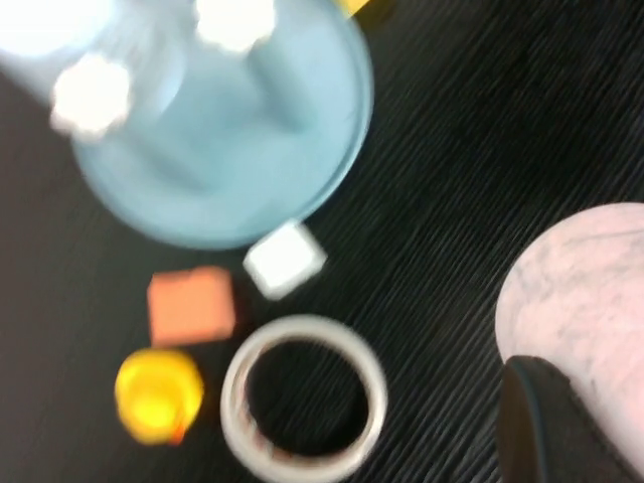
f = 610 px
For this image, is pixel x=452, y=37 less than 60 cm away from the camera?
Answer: Yep.
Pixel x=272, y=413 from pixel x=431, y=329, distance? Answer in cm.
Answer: Approximately 10.4 cm.
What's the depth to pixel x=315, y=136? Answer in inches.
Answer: 14.8 in or so.
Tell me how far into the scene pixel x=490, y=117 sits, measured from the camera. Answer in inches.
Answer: About 14.3 in from the camera.
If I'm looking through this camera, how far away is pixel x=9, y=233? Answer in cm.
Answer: Pixel x=9, y=233 sits about 39.0 cm away.
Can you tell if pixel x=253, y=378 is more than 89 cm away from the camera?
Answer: Nope.
